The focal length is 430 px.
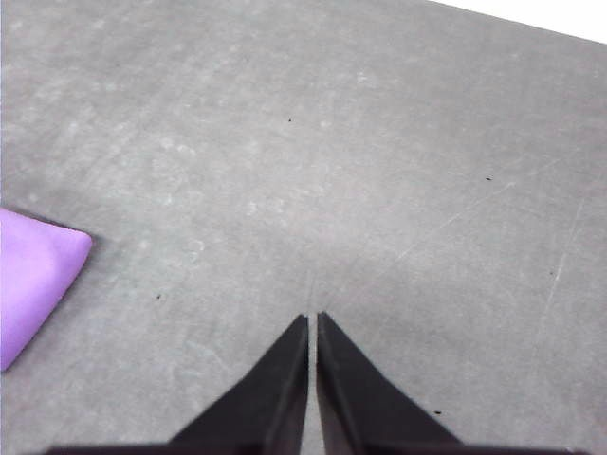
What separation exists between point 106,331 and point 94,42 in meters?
0.383

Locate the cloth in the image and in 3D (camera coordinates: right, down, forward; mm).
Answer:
(33, 279), at (-237, 45, 367)

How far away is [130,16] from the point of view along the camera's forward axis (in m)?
0.573

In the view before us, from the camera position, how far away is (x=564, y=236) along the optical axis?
0.427 metres

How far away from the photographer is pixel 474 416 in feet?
1.111

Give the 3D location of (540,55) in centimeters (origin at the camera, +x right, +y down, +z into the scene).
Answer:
(30.2, -22.6, 57.0)

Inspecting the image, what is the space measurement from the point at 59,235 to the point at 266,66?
307 mm

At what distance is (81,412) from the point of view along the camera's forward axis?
327 millimetres

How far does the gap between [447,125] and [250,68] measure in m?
0.247

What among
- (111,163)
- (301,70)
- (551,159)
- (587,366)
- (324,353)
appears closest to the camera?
(324,353)

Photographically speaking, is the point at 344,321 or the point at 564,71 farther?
the point at 564,71

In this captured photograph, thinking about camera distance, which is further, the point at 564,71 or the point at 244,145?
the point at 564,71

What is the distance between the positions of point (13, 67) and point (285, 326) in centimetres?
45.9

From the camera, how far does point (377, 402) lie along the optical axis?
0.078 metres

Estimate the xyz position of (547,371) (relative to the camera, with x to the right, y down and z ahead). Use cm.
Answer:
(19.6, 12.1, 35.9)

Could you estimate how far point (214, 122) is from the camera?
1.586 feet

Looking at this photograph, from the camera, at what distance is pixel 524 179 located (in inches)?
18.17

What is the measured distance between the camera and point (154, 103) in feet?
1.622
